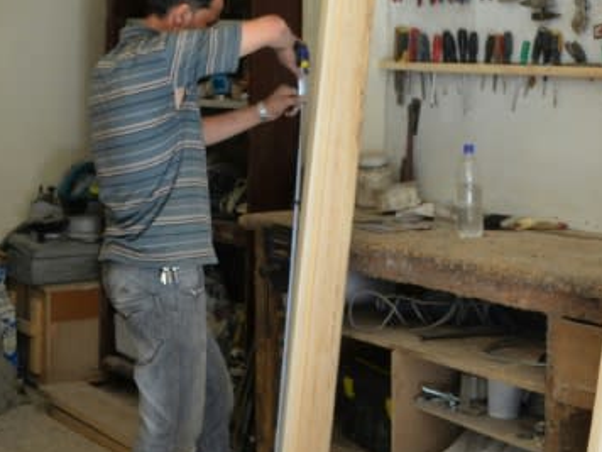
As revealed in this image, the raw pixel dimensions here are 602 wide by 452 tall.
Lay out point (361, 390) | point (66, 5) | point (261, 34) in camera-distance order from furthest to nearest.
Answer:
point (66, 5), point (361, 390), point (261, 34)

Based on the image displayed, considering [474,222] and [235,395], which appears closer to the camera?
[474,222]

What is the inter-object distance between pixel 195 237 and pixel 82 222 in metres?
2.31

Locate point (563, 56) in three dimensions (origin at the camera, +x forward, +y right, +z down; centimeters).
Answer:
(413, 85, -54)

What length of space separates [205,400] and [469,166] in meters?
1.26

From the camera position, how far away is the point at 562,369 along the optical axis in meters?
3.41

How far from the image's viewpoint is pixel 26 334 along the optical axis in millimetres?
5945

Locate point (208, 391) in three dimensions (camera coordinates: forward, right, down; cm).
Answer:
(380, -26, 47)

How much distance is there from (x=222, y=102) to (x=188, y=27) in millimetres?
1658

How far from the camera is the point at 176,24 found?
373cm

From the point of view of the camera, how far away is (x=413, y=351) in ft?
13.1

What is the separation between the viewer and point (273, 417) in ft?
14.8

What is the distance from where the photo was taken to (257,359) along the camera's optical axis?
458cm

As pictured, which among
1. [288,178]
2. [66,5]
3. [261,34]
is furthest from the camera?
[66,5]

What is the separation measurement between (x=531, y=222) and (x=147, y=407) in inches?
55.2

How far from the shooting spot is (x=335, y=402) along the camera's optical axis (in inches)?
176

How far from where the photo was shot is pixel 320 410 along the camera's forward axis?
3948mm

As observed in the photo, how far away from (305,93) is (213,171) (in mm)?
1646

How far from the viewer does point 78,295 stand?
5.85 metres

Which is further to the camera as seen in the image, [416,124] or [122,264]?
[416,124]

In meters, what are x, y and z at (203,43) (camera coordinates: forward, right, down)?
(3.54, -0.26, -0.50)

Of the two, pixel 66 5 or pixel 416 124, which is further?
pixel 66 5

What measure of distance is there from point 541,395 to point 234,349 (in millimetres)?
1694
